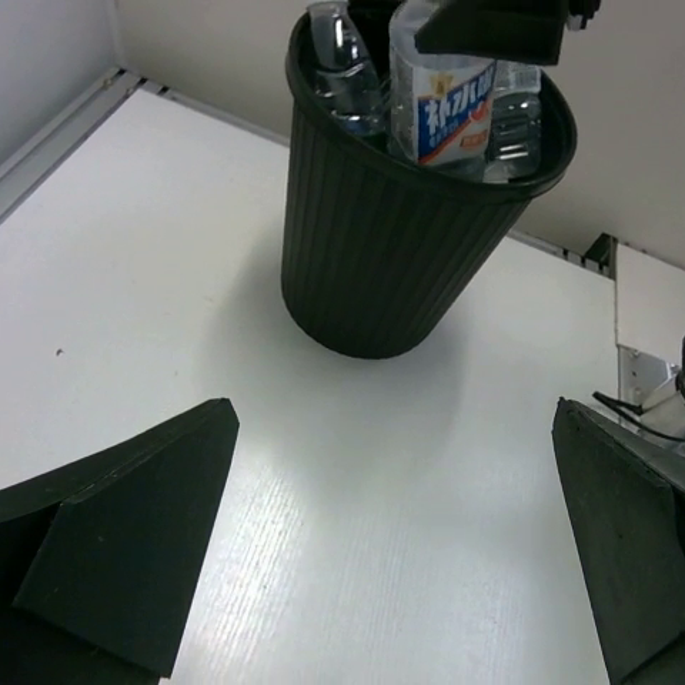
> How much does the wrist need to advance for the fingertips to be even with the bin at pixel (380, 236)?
0.256 m.
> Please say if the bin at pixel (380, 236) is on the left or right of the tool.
Left.
